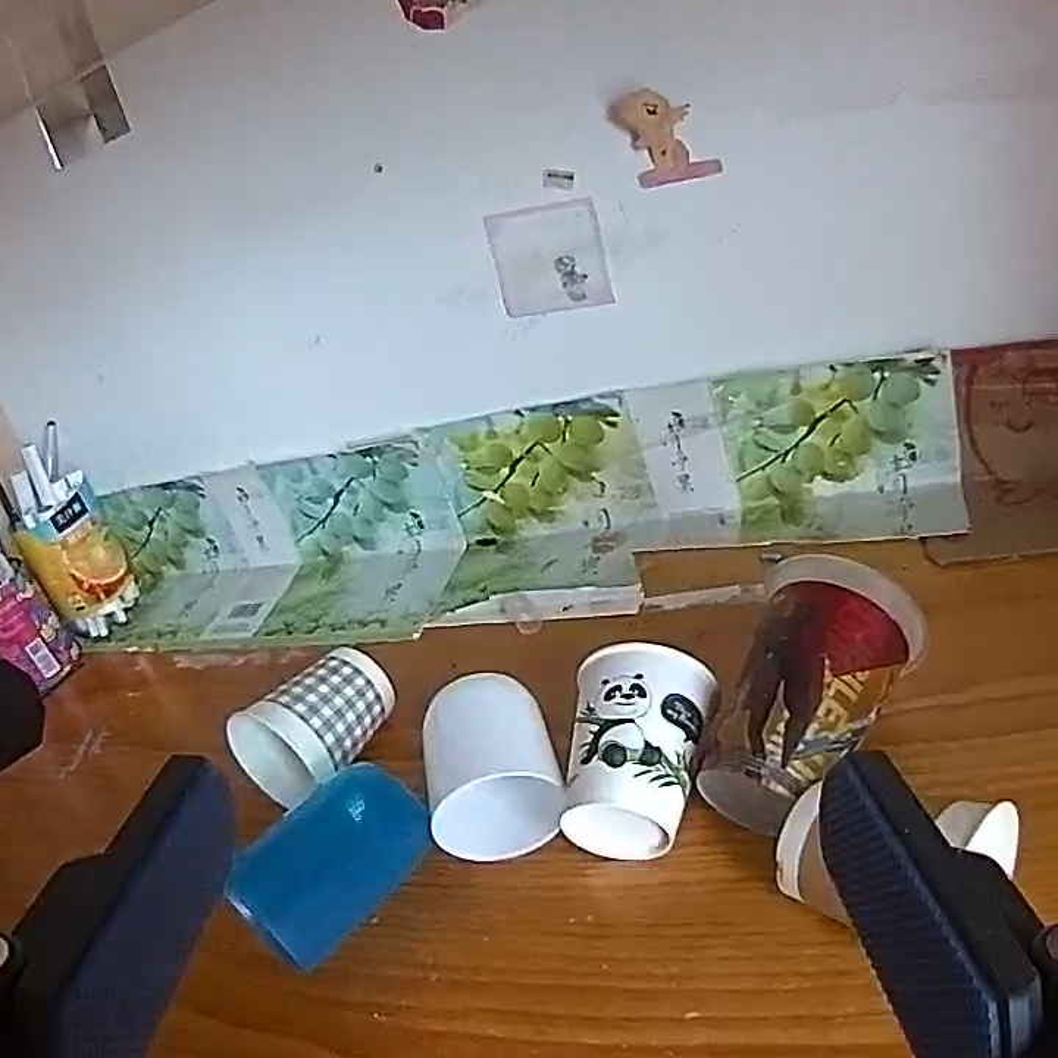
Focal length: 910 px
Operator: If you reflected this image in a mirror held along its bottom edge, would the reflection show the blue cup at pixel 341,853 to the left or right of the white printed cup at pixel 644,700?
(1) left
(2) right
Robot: (1)
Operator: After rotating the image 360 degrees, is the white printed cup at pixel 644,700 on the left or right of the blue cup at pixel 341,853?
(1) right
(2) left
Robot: (1)
